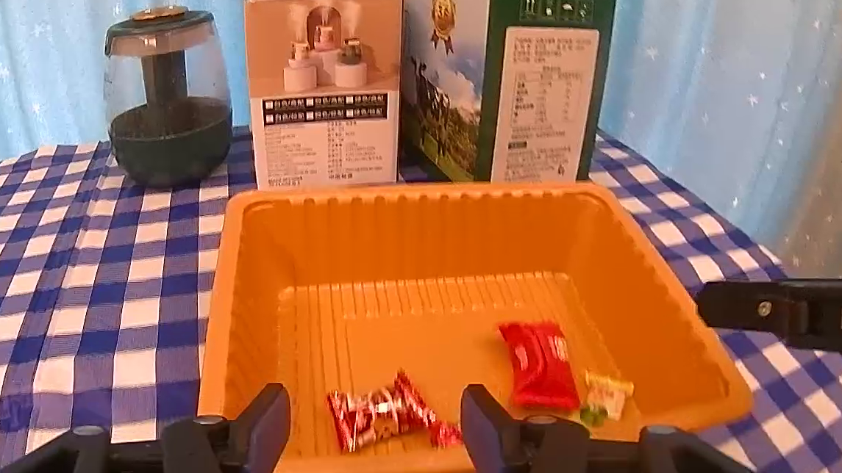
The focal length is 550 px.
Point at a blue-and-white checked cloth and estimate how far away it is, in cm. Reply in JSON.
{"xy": [54, 302], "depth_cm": 35.8}
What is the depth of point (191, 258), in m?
0.414
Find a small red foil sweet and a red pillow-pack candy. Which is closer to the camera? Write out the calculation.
Small red foil sweet: pixel (390, 412), depth ~ 28.3 cm
Red pillow-pack candy: pixel (537, 346), depth ~ 31.2 cm
Compare the depths: 28.3 < 31.2
Closer to the camera: small red foil sweet
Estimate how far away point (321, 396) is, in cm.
30.7
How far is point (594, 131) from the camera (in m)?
0.458
